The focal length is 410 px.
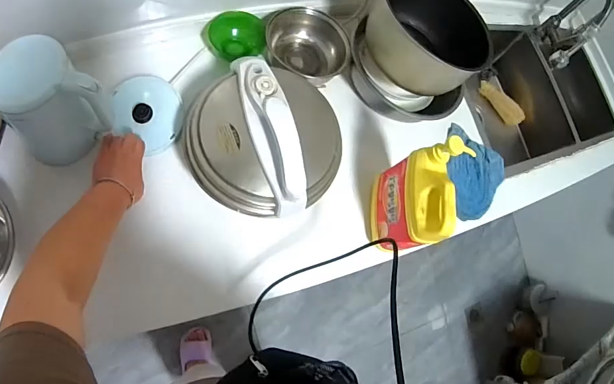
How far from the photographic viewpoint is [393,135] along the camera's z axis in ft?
2.702

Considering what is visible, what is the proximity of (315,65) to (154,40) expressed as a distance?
334 mm

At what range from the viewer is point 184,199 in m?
0.682

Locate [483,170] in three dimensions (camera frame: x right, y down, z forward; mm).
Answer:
(404, -50, 863)

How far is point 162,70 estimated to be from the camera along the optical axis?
2.381ft

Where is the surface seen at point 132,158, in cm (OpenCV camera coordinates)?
(-27.0, -5.4, 59.4)

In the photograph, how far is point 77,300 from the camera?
36.4cm

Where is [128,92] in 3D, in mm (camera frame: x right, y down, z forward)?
(-322, -188, 683)

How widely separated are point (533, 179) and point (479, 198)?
0.214 meters

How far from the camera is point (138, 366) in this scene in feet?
4.001

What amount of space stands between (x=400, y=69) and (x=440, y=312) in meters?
1.224

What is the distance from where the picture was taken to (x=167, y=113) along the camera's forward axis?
27.11 inches

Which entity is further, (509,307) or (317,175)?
(509,307)

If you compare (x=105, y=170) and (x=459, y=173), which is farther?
(x=459, y=173)

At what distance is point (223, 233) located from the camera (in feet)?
2.242

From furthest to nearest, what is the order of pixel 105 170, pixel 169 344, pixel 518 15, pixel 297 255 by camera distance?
pixel 169 344 > pixel 518 15 > pixel 297 255 > pixel 105 170

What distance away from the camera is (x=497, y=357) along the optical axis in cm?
162.6

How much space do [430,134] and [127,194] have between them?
2.050ft

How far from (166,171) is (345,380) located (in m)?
0.455

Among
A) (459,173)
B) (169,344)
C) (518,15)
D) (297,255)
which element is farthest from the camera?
(169,344)

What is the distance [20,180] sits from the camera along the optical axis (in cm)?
60.4

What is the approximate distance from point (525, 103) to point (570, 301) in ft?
3.263

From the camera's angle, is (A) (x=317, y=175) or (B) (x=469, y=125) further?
(B) (x=469, y=125)
